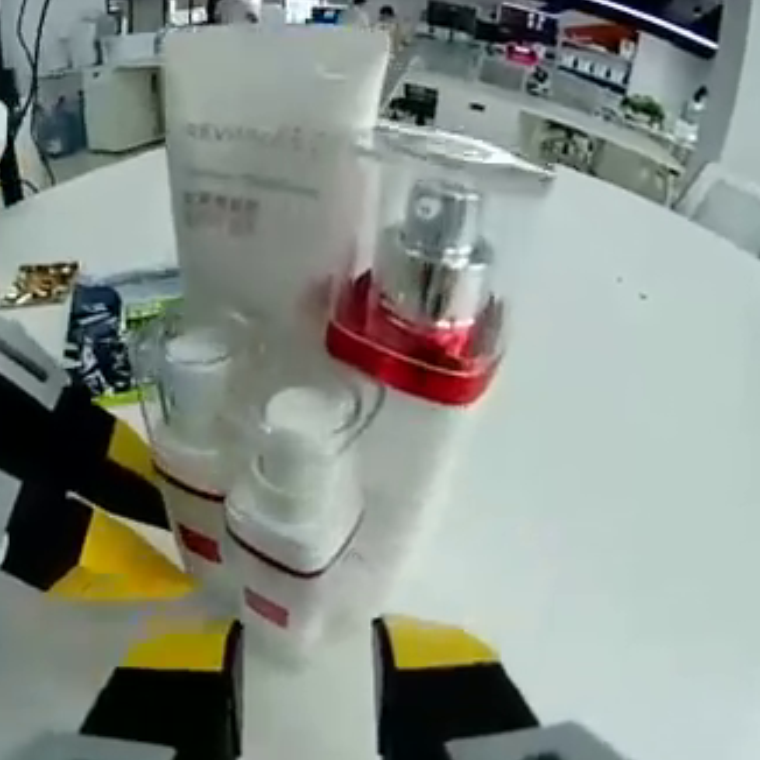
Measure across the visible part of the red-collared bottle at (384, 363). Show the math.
Physical span ≈ 3.5 cm
Edge pixels: (326, 347), (486, 392)
Span in the image = √((486 - 326)² + (392 - 347)²) = 166 px
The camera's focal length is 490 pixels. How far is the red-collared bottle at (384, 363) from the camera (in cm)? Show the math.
Depth = focal length × physical span / span in the image = 490 × 3.5 / 166 = 10.3 cm
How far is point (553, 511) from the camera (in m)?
0.220
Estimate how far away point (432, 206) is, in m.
0.085
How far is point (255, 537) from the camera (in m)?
0.110
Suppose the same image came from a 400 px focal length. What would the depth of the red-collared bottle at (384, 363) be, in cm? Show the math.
Depth = focal length × physical span / span in the image = 400 × 3.5 / 166 = 8.4 cm
